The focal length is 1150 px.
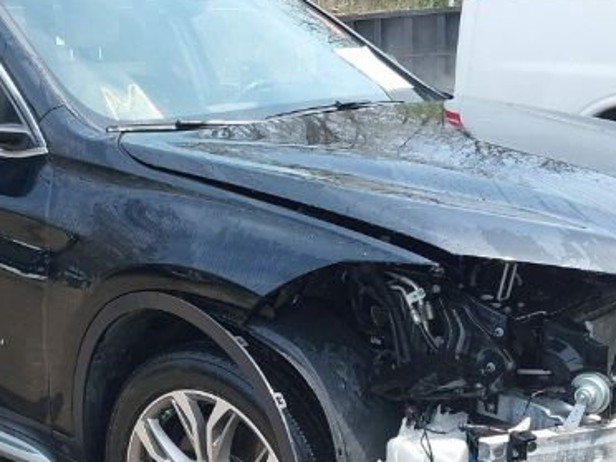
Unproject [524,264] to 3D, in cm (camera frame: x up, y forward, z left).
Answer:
(-8, 284, -52)

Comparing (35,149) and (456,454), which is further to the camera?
(35,149)

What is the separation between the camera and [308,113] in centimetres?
382

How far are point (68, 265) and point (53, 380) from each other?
1.23 feet

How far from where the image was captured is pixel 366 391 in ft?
9.30

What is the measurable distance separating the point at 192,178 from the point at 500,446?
108cm

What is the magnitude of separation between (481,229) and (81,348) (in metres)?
1.25

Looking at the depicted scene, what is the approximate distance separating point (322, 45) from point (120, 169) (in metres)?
1.45

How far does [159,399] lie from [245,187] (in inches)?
25.4

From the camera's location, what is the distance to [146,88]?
12.1 feet

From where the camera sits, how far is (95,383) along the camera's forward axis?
3319mm

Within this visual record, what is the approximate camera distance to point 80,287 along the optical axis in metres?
3.26

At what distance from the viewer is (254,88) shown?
396cm

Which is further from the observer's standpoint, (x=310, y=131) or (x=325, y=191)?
(x=310, y=131)

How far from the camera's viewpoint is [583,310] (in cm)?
298

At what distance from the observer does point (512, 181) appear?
3.07 m

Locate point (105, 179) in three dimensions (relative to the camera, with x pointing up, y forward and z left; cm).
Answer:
(15, 326, 58)

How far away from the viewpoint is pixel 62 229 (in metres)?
3.31

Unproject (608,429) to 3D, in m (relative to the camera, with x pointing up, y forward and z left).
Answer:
(-0.48, 2.80, -0.72)

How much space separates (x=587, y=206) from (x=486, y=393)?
0.55 m

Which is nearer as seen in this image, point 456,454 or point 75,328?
point 456,454
